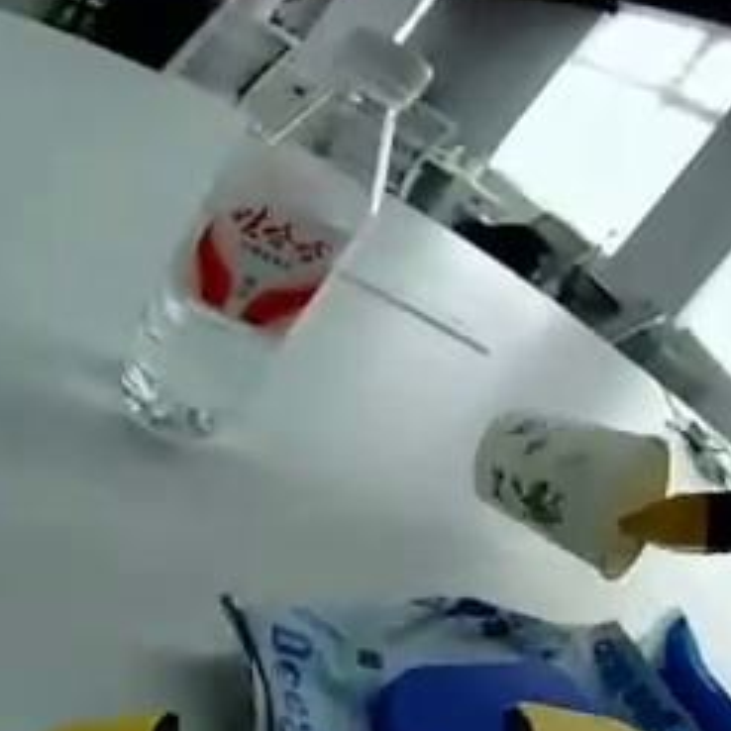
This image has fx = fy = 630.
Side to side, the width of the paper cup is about six centimetres.
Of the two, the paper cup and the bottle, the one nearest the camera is the bottle.
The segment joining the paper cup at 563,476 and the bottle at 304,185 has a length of seventeen centimetres.
